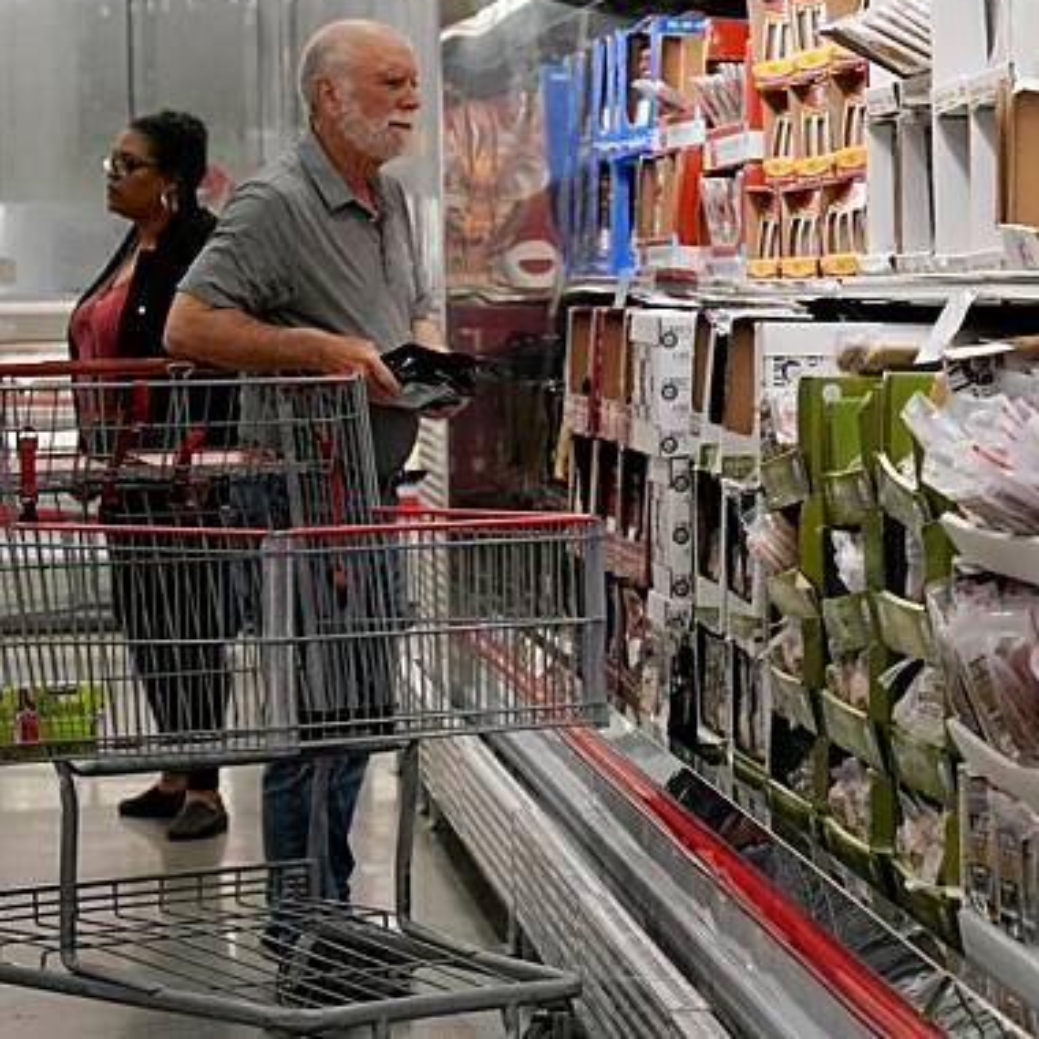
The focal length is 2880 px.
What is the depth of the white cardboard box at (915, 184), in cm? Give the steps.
Endpoints: (912, 109), (917, 259)
Physical size ≈ 21.8 cm
Size in pixels = √((917 - 912)² + (259 - 109)²) = 150 px
Depth = focal length · physical size / size in pixels = 2880 · 21.8 / 150 = 418.6 cm
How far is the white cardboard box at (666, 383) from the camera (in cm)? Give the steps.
Endpoints: (662, 308), (662, 457)
Physical size ≈ 27.3 cm
Size in pixels = 457 - 308 = 149 px
Depth = focal length · physical size / size in pixels = 2880 · 27.3 / 149 = 527.7 cm
